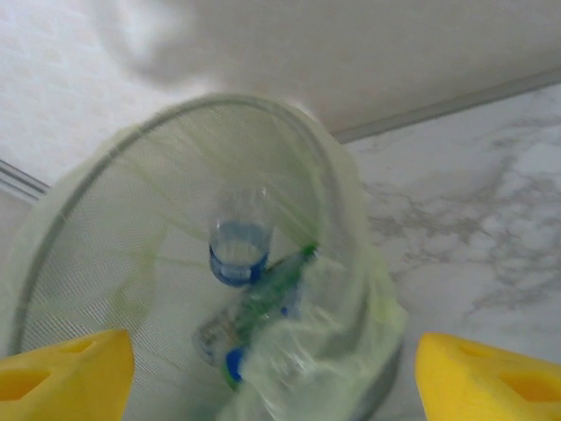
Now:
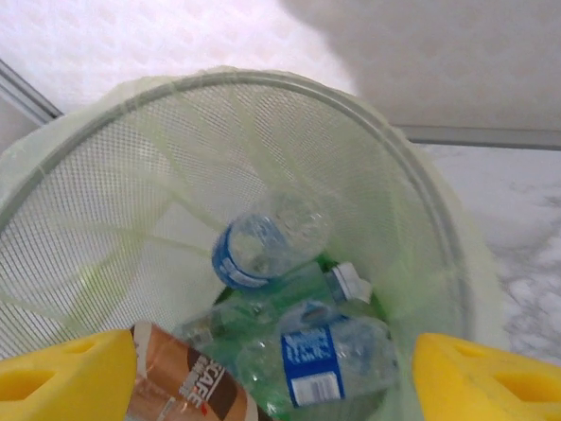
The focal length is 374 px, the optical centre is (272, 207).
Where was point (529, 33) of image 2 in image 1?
[416, 20]
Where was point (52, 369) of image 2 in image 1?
on the gripper
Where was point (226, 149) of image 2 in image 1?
[193, 168]
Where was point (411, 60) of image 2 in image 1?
[339, 69]
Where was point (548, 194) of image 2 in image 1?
[491, 140]
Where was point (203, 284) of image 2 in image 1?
[218, 296]
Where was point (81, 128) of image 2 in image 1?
[83, 178]
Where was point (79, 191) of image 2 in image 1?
[93, 227]
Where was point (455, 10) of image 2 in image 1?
[352, 21]
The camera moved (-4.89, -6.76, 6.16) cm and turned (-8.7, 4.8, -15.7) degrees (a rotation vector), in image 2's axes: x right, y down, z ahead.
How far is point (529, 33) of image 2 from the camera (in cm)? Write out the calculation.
Same point in image 1: (416, 20)
Lens distortion: small
With the camera's turn undone = (416, 20) rotated by (8.7, -4.8, 15.7) degrees = (446, -2)
Shift in x = 446 - 529 = -83 px
Pixels from centre = 446 - 272 = 174 px
Depth = (focal length * move right - pixels from centre * move ahead) / shift = (374 * (-4.89) - 174 * 6.16) / (-83) = (-1828.86 - 1071.84) / (-83) = -2900.7 / (-83) = 34.9 cm
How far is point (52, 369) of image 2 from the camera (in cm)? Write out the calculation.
Same point in image 1: it moves with the camera, so can't triangulate
Estimated depth ≈ 7.0 cm
